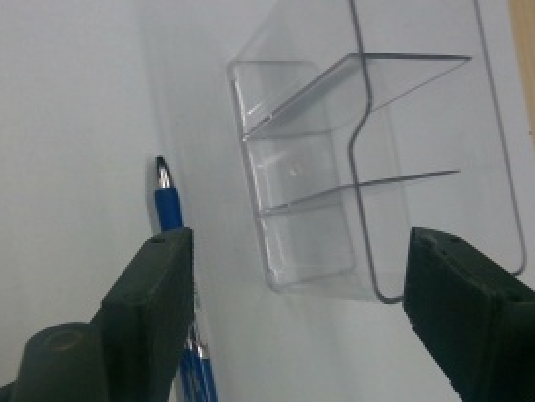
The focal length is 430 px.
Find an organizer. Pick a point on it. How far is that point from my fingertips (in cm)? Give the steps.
Where the fingertips would meet: pixel (295, 259), depth ≈ 11.2 cm
Organizer: pixel (373, 144), depth ≈ 26.5 cm
Ahead = object depth − fingertip depth = 26.5 − 11.2 = 15.3 cm
Right of the fingertips ≈ 6.0 cm
Down from the fingertips ≈ -6.3 cm
Distance = √(ahead² + right² + down²) = √(15.3² + 6.0² + (-6.3)²) = 17.6 cm
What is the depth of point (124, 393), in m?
0.069
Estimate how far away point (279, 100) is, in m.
0.192
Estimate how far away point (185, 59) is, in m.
0.221
